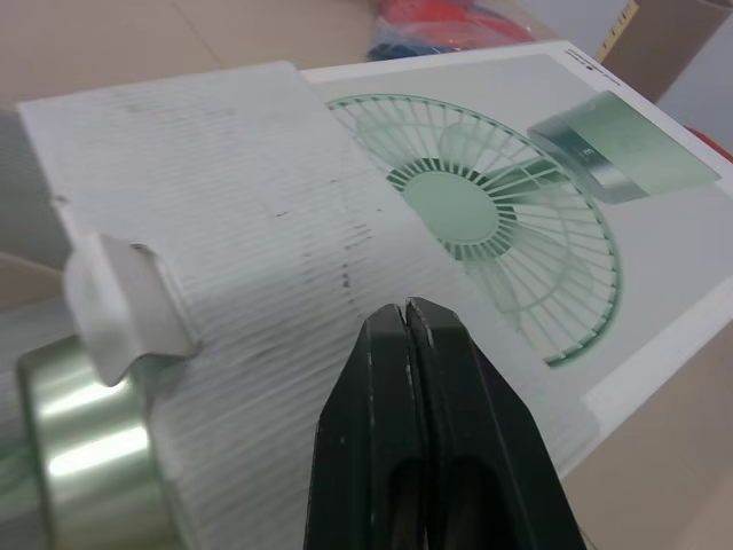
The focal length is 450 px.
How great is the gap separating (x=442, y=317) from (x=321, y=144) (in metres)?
0.076

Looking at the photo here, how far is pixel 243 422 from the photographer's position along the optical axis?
0.085 m

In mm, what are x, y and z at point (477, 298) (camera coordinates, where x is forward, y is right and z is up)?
(114, 27, -5)

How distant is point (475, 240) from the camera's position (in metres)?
0.128

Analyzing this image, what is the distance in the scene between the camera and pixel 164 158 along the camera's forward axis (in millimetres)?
121

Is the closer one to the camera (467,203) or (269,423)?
(269,423)

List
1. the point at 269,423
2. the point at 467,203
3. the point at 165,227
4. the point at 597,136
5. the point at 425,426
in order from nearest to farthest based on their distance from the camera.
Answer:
the point at 425,426
the point at 269,423
the point at 165,227
the point at 467,203
the point at 597,136

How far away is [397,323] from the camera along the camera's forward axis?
0.286 ft

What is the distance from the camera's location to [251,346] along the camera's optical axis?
94 mm

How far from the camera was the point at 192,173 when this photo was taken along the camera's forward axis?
0.392ft

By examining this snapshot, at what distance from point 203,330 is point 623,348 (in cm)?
10.3

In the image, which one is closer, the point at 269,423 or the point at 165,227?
the point at 269,423

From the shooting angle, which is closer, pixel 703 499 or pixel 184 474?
pixel 184 474

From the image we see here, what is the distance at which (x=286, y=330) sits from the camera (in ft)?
0.321

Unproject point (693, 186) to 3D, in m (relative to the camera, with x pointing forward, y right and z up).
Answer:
(0.173, 0.125, 0.035)

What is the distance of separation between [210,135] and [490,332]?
0.094m

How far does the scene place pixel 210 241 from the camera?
0.108 metres

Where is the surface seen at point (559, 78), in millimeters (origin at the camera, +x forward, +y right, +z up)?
(205, 87, 91)

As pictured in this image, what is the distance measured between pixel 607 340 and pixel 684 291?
40mm

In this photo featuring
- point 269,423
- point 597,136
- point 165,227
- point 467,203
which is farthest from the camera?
point 597,136

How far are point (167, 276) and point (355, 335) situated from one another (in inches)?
1.71

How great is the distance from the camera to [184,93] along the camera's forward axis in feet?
0.450
